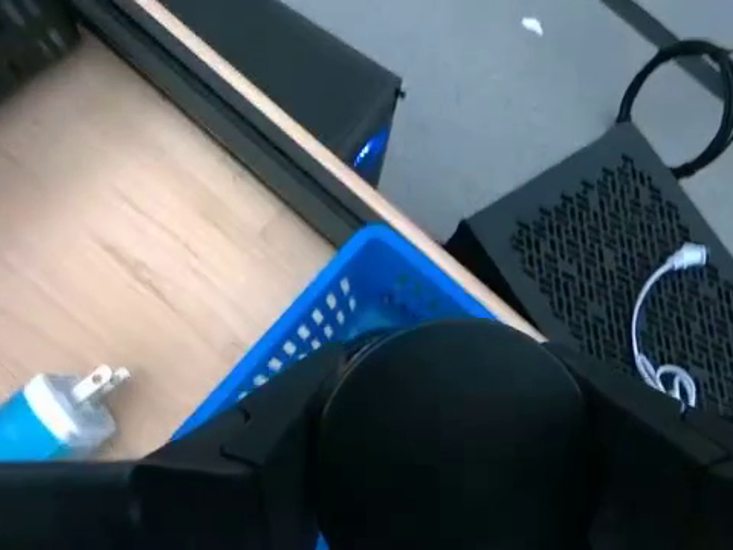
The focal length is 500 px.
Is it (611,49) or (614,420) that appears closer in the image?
(614,420)

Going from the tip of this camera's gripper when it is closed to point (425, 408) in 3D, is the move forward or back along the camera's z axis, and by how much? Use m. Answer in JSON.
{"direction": "back", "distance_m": 0.034}

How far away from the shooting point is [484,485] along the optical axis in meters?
0.07

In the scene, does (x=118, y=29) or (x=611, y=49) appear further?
(x=611, y=49)

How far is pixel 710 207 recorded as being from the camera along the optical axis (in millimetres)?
1157

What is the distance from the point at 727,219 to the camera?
3.786 ft

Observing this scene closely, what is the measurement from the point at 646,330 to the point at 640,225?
11.5cm

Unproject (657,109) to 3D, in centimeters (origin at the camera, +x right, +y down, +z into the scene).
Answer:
(70.5, -40.1, 115.2)

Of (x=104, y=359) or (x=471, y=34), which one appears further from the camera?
(x=471, y=34)

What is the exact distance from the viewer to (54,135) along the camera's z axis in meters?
0.22

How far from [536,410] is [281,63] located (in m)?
0.60

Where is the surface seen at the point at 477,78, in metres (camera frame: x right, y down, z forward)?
(0.262, -0.461, 1.149)

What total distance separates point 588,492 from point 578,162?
51.7cm

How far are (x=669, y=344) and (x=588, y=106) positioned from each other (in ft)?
2.75

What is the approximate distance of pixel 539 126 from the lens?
1.14m

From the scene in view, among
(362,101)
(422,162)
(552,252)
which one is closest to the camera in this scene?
(552,252)

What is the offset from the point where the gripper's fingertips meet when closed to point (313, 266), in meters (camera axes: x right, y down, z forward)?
(-0.039, -0.022, 0.105)

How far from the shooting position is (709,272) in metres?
0.52

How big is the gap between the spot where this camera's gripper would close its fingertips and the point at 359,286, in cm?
6.9

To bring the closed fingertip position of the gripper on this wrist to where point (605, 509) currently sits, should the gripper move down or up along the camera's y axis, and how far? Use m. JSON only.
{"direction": "down", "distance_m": 0.019}

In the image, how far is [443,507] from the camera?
7.1 cm

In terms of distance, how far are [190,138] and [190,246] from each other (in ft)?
0.16

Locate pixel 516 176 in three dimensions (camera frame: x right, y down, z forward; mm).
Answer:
(346, -226, 1117)

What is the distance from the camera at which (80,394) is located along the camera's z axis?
0.604 feet

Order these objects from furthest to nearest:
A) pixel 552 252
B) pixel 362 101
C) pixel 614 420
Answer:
1. pixel 362 101
2. pixel 552 252
3. pixel 614 420

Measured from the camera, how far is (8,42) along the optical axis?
7.62 inches

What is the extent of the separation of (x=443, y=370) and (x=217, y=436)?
0.03 metres
